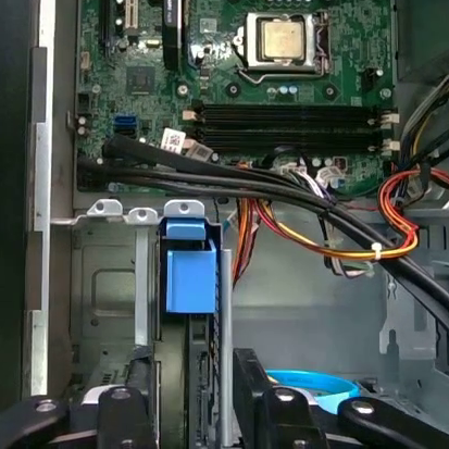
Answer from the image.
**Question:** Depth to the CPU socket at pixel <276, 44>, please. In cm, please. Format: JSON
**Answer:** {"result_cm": 32.6}

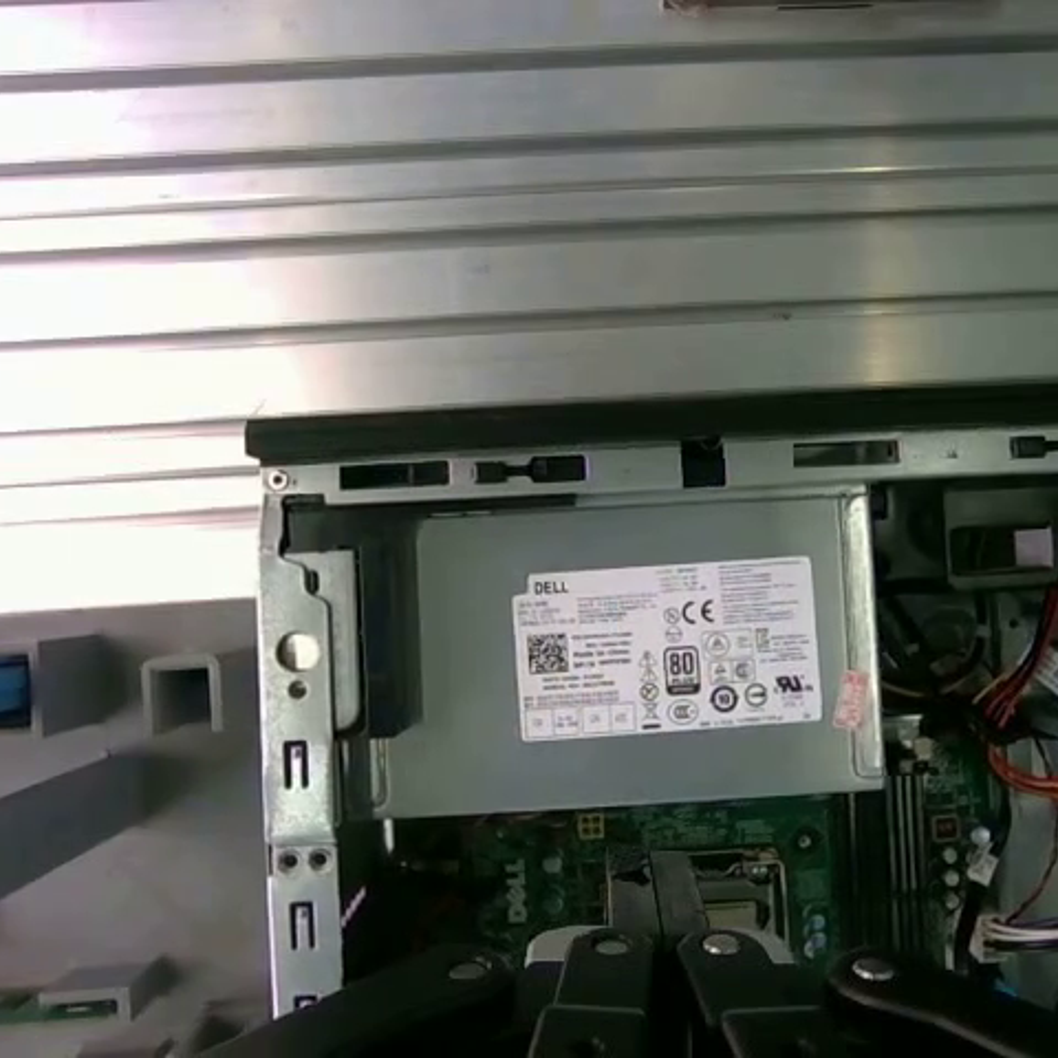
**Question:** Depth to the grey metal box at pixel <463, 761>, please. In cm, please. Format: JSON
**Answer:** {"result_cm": 22.1}

